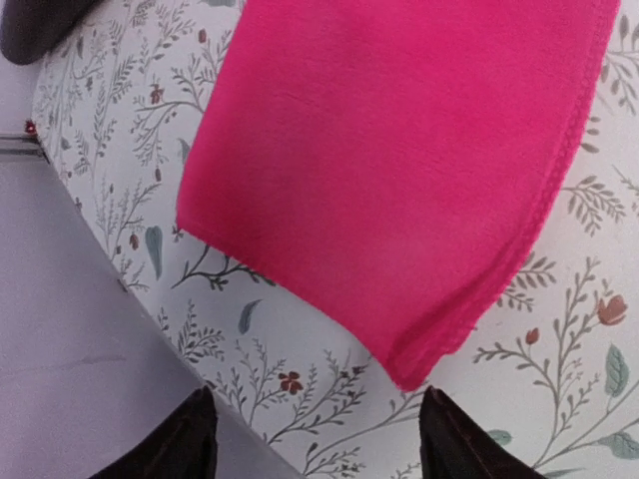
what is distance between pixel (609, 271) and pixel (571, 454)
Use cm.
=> 8.0 cm or so.
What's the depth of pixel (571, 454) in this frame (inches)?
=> I'd estimate 3.7 in.
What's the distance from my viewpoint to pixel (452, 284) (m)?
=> That's 0.113 m.
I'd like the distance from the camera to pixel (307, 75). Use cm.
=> Pixel (307, 75) sits about 12.8 cm away.
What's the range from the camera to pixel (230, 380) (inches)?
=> About 6.9 in.
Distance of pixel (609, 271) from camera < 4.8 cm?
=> No.
